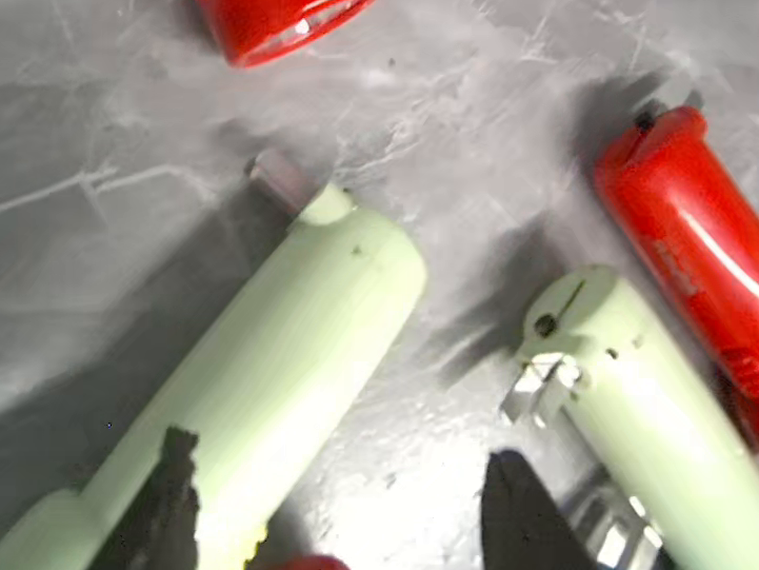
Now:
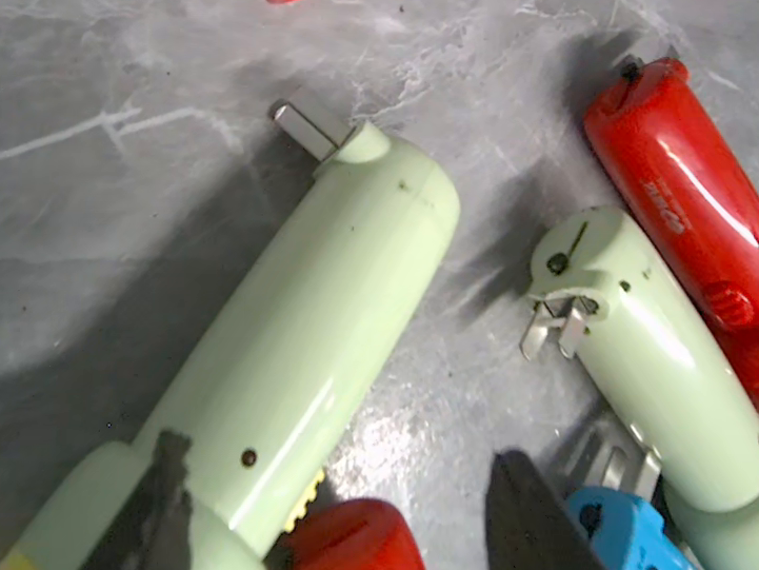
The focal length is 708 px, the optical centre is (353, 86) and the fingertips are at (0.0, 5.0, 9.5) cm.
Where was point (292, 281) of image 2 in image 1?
[243, 342]
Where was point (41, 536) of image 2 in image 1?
out of view
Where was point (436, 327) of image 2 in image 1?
[417, 383]
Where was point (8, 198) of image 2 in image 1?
out of view
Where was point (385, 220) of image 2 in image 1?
[337, 285]
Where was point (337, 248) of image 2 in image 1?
[288, 310]
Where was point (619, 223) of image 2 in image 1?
[613, 286]
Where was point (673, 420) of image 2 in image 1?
[671, 496]
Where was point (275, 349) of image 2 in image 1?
[215, 411]
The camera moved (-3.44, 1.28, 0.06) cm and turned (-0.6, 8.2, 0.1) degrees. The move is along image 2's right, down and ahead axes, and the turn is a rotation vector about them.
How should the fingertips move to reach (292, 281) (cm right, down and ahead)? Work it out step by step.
Same point in image 1: (243, 342)
Lens distortion: small
Corrected for the turn = (243, 342) rotated by (0.6, -8.2, -0.1) degrees = (137, 342)
Parallax in x = 137 - 292 = -155 px
Pixels from centre = 137 - 353 = -216 px
Depth = (focal length * move right - pixels from centre * move ahead) / parallax = (708 * (-3.44) - (-216) * 0.06) / (-155) = (-2435.52 - (-12.96)) / (-155) = -2422.56 / (-155) = 15.6 cm
Right of the camera ≈ -1.4 cm
Down from the camera ≈ 4.1 cm
Offset = (right, down, depth) - fingertips = (-1.4, 4.1, 15.6) - (0.0, 5.0, 9.5) = (-1.4, -0.9, 6.1) cm
Between the fingers? no
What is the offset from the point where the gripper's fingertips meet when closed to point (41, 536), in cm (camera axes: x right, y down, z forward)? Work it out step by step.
Same point in image 1: out of view, so can't triangulate
Depth by eye ≈ 12.5 cm
Right of the camera ≈ -5.5 cm
Down from the camera ≈ 7.5 cm
Offset = (right, down, depth) - fingertips = (-5.5, 7.5, 12.5) - (0.0, 5.0, 9.5) = (-5.5, 2.5, 3.0) cm
Between the fingers? no
